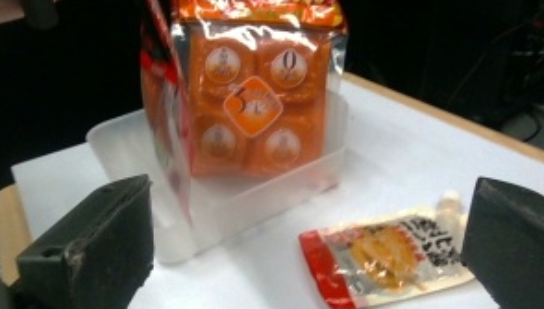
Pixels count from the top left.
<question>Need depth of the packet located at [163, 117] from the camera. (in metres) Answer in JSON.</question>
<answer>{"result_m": 0.221}</answer>
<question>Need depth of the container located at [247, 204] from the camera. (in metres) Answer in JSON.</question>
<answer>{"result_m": 0.363}</answer>
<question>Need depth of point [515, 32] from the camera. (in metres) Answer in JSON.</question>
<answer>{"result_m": 1.439}</answer>
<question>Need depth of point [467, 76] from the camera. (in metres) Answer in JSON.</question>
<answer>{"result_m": 1.539}</answer>
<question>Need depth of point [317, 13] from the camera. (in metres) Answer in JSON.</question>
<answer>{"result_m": 0.415}</answer>
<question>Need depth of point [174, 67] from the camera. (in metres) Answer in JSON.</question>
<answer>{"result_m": 0.199}</answer>
